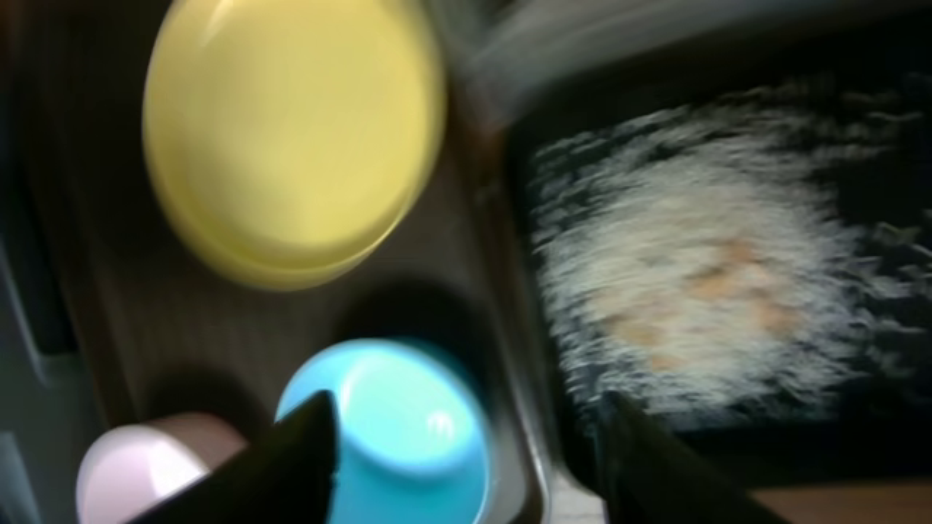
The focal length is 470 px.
Q: Could you tell me the side and height adjustment to line the gripper up with the yellow plate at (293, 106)?
A: 0.102 m left, 0.038 m up.
Q: In the direction the gripper is pointing, how far off is the yellow plate?
A: Approx. 0.221 m.
